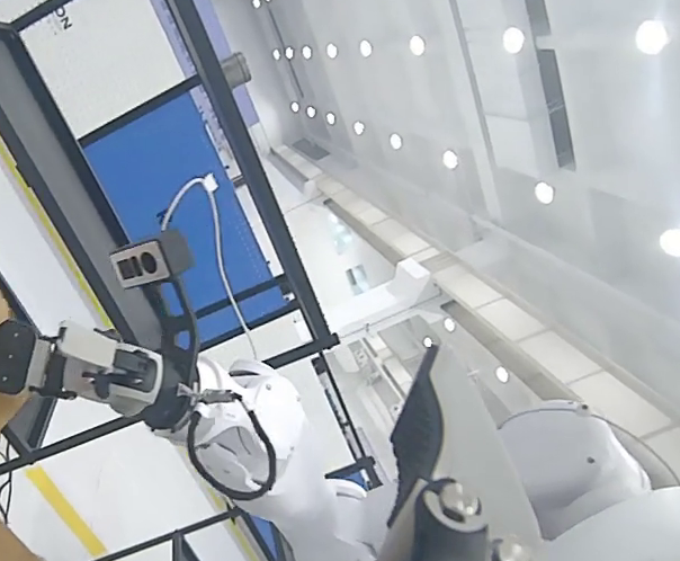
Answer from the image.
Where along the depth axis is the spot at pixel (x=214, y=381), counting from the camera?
about 435 millimeters
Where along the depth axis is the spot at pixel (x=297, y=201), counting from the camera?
about 6610 millimeters
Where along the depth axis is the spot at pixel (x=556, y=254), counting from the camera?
about 6308 millimeters
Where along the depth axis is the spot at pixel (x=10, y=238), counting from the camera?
about 2306 millimeters
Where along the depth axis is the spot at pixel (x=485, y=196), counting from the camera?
about 6598 millimeters
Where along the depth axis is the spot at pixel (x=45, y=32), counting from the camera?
about 2535 millimeters
